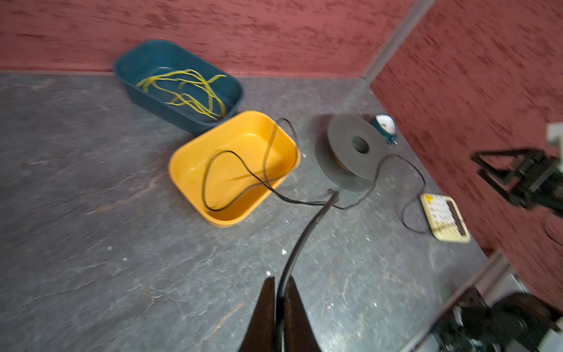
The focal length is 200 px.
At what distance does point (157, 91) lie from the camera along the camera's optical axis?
0.449m

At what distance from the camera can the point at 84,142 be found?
36.8 cm

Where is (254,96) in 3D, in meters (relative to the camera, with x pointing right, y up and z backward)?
(-0.071, 0.208, -0.569)

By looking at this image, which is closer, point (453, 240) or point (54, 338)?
point (54, 338)

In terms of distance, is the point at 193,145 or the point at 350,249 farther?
the point at 350,249

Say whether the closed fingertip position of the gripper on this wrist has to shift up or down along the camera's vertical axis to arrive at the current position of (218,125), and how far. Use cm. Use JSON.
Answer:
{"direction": "up", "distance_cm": 14.4}

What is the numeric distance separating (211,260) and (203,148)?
0.200 m

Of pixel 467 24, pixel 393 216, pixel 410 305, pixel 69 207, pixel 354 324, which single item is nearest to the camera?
pixel 69 207

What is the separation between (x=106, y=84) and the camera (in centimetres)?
43.6

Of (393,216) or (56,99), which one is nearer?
(56,99)

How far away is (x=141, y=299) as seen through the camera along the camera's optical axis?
29.5 cm

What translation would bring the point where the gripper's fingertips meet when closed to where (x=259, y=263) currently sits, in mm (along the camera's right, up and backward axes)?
(-37, -105, -278)

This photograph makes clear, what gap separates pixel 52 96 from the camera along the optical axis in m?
0.387

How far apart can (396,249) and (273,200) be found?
32.9cm

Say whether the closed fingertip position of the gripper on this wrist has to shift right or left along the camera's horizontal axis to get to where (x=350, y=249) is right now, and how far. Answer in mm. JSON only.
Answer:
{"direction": "right", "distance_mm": 161}

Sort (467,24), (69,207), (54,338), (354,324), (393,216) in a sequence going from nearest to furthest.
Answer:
1. (54,338)
2. (69,207)
3. (354,324)
4. (393,216)
5. (467,24)

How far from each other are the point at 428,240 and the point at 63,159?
82.9 centimetres

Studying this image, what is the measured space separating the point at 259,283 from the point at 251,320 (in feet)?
1.050

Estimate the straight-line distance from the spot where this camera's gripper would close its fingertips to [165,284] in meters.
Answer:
0.303

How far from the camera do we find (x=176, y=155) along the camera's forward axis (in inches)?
13.52

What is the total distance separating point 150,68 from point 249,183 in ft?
1.152

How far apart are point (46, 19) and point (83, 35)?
0.159 feet

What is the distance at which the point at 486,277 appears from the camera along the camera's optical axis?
0.545 meters

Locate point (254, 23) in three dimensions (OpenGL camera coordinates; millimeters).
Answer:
(-63, 360, -506)

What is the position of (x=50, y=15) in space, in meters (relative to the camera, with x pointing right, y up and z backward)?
(-0.415, 0.271, -0.359)

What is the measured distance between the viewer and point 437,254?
1.724ft

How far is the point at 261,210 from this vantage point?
42.1cm
